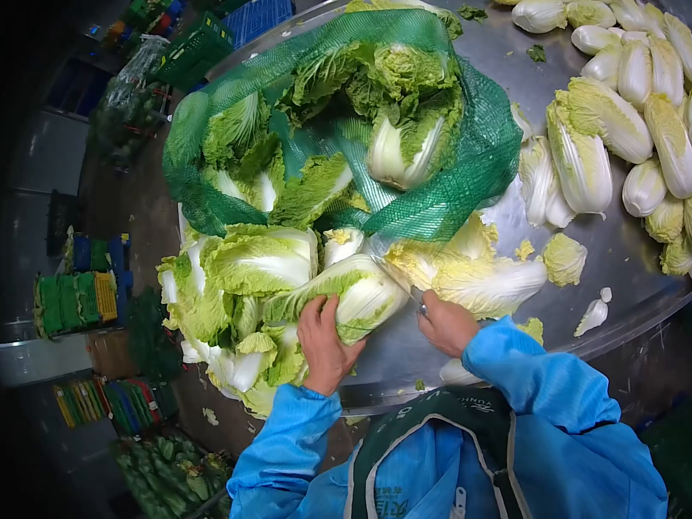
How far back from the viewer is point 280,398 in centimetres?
34.9

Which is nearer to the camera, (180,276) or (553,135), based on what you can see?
(553,135)

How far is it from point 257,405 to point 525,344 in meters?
0.600

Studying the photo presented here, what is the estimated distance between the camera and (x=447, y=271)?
1.390 feet

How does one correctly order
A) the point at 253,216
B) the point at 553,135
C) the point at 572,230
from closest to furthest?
the point at 553,135 → the point at 572,230 → the point at 253,216

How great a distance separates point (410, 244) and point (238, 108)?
531 millimetres

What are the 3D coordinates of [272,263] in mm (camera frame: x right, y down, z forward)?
(-159, 8, 555)

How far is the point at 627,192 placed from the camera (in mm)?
274

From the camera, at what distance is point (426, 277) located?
459 millimetres

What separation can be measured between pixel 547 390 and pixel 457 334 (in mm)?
148

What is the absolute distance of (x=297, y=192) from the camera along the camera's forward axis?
536 millimetres

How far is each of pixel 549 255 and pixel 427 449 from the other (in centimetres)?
39.2

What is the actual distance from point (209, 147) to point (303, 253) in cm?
35.5

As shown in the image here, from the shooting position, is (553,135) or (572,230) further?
(572,230)

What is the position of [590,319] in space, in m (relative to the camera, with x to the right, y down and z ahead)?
(0.465, 0.120, 0.338)

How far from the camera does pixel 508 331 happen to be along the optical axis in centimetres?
29.8

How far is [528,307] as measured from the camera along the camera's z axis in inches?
15.88

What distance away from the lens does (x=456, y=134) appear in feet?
1.296

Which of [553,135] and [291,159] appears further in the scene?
[291,159]

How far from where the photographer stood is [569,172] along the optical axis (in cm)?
30.4

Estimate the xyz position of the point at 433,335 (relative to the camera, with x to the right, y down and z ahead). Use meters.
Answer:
(0.120, 0.107, 0.346)

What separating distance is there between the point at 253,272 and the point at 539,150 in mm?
643

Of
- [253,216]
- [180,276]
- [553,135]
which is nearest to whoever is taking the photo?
[553,135]
